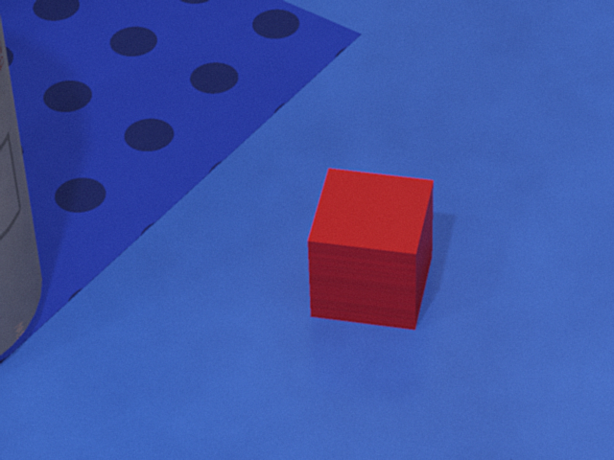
1. please estimate depth for point (329, 293)
Give it in centimeters. A rough figure will do. Return JSON.
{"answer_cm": 64}
2. please estimate depth for the block seen at (370, 248)
Give it in centimeters. A rough figure will do. Return JSON.
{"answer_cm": 63}
3. please estimate depth for point (353, 200)
Give it in centimeters. A rough figure will do. Return JSON.
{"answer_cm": 64}
4. please estimate depth for point (597, 368)
Give it in centimeters. A rough figure will do. Return JSON.
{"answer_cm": 63}
5. please estimate depth for point (419, 183)
Give it in centimeters. A rough figure will do. Return JSON.
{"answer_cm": 65}
6. please estimate depth for point (153, 103)
Give it in centimeters. A rough figure will do. Return JSON.
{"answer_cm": 72}
